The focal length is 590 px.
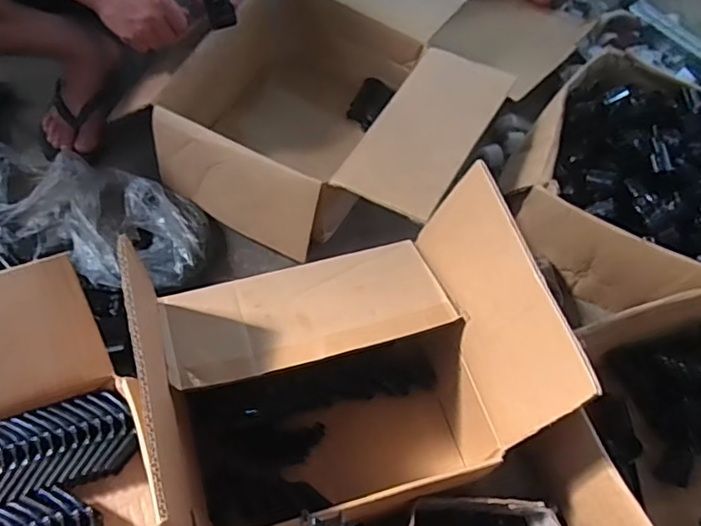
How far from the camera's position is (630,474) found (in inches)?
26.80

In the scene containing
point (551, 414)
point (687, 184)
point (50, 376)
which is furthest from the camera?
point (687, 184)

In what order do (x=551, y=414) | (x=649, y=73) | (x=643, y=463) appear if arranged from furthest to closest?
(x=649, y=73)
(x=643, y=463)
(x=551, y=414)

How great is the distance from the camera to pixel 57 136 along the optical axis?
2.994 ft

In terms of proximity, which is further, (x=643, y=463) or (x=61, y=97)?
(x=61, y=97)

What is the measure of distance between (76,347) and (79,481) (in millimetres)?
141

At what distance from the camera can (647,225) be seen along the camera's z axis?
0.780 m

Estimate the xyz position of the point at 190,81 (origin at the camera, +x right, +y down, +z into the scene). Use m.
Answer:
(-0.234, -0.260, 0.879)

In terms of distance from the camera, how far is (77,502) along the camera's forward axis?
0.568 meters

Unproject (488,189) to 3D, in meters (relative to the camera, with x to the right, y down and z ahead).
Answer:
(0.135, -0.070, 0.601)

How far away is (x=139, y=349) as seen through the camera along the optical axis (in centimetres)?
47.8

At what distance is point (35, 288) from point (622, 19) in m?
1.012

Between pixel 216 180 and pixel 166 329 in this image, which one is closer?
pixel 166 329

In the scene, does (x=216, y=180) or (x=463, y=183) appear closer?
(x=463, y=183)

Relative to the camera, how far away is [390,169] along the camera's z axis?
2.621ft

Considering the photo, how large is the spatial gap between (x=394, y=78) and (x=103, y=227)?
0.503 metres

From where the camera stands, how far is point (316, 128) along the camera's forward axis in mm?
981

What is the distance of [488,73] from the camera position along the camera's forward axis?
82.9cm

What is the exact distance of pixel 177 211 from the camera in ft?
2.753

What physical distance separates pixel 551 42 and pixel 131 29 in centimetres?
68.1

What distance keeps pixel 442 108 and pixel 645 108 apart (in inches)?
11.22

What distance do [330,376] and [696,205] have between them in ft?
1.697

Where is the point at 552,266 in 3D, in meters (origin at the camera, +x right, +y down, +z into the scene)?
(0.271, 0.008, 0.819)
